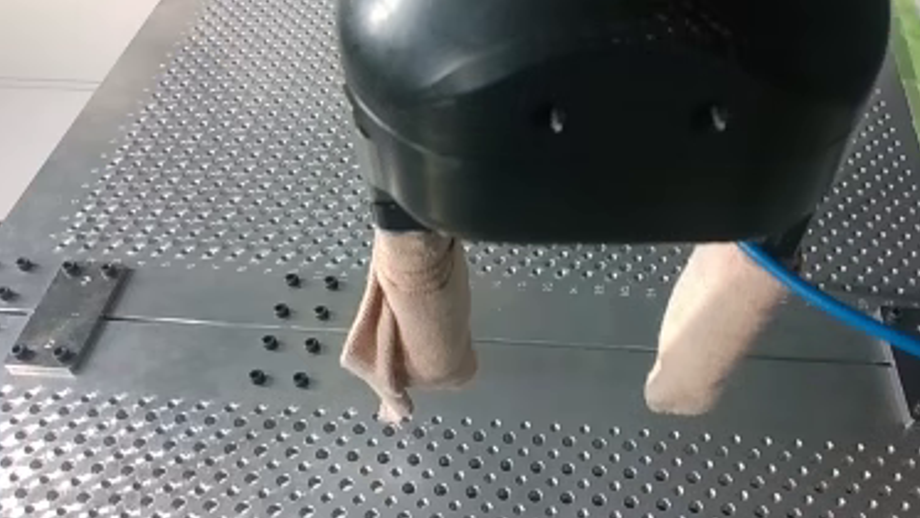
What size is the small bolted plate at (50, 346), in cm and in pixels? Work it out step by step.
Real span: about 9.7 cm
Edge pixels: (35, 373), (100, 265)
Span in the image = sqrt((100 - 35)^2 + (373 - 265)^2) = 126 px
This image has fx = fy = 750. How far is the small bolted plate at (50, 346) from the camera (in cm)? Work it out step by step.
Distance from the camera = focal length * real span / span in the image = 750 * 9.7 / 126 = 57.7 cm
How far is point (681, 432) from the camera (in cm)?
50.0
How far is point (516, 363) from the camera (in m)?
0.534
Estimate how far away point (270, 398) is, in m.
0.514
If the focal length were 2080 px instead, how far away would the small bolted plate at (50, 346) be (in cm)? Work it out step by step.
Distance from the camera = focal length * real span / span in the image = 2080 * 9.7 / 126 = 160.1 cm
